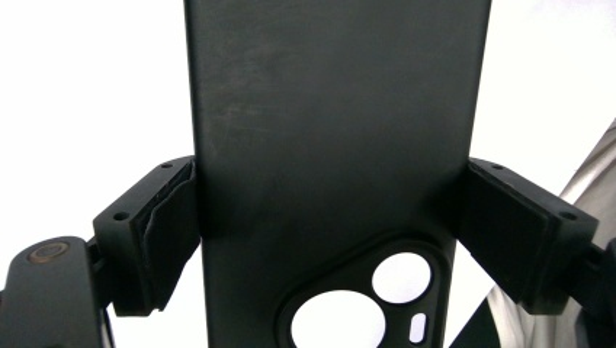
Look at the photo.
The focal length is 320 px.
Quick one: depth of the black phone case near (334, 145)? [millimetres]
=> Approximately 81 millimetres
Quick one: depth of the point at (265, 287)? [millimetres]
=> Approximately 91 millimetres
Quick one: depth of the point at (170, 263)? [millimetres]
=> Approximately 77 millimetres
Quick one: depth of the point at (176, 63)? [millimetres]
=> Approximately 190 millimetres
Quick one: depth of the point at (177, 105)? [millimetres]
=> Approximately 195 millimetres
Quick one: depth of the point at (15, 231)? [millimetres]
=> Approximately 207 millimetres
